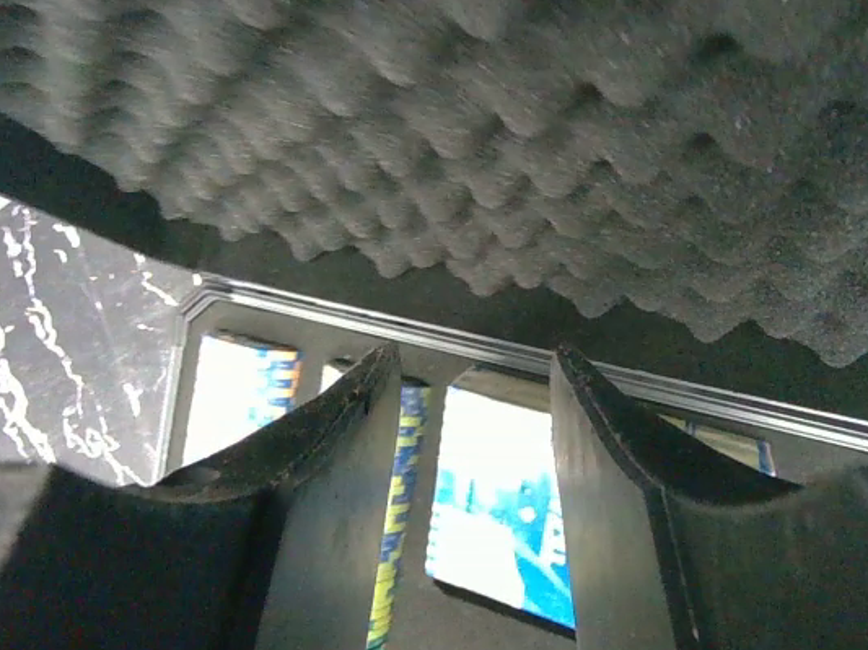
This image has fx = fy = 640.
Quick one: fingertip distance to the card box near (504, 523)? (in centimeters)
7.0

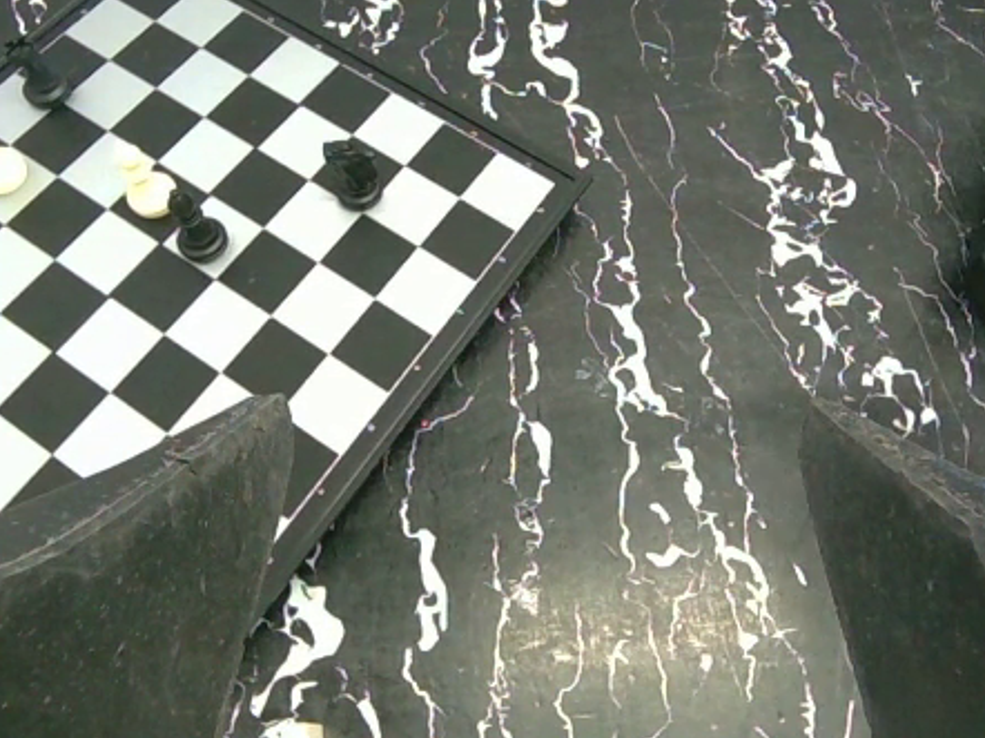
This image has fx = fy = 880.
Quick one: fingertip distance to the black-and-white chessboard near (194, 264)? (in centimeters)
33.6

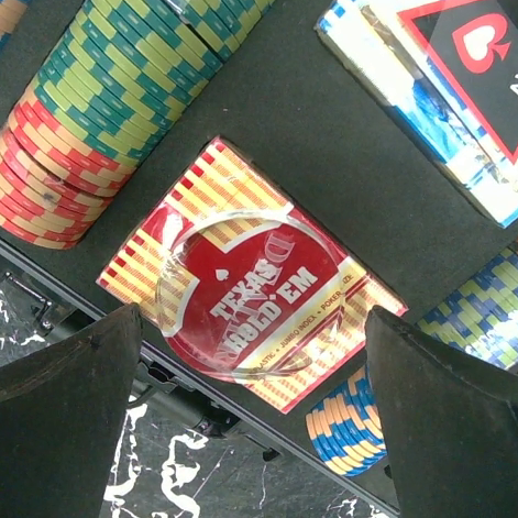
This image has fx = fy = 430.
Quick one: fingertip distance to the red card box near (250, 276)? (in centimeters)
1.4

